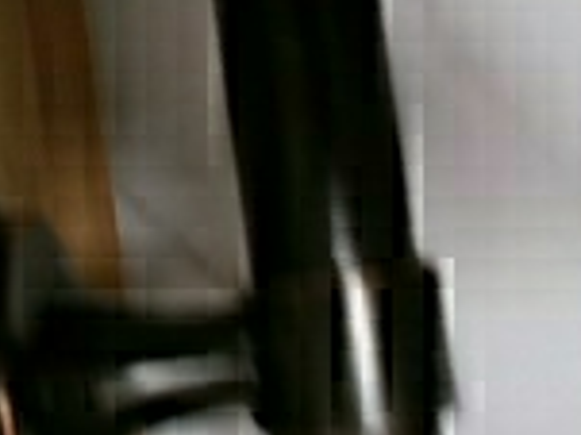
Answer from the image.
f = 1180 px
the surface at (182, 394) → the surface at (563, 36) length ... 0.124 m
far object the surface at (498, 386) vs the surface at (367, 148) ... The surface at (498, 386)
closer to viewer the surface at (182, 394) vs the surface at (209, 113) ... The surface at (182, 394)
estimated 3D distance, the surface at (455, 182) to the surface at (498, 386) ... 0.040 m
